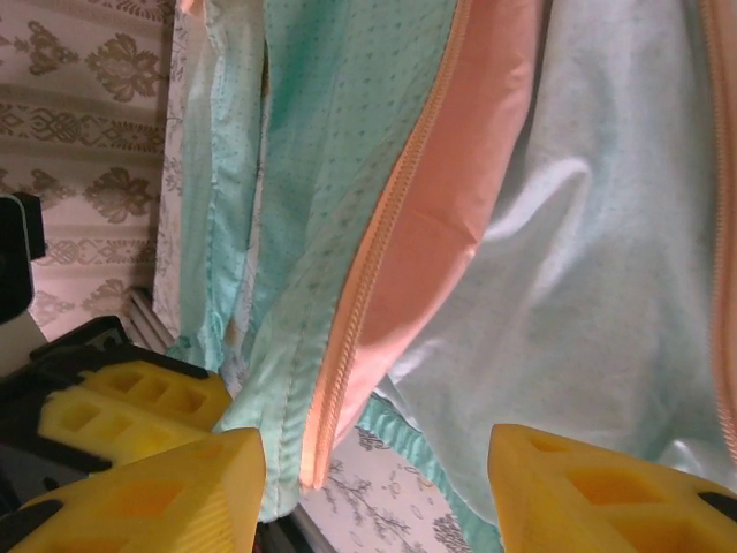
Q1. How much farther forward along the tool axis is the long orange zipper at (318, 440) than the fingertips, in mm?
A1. ~19 millimetres

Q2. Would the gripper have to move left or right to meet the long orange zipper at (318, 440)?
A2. left

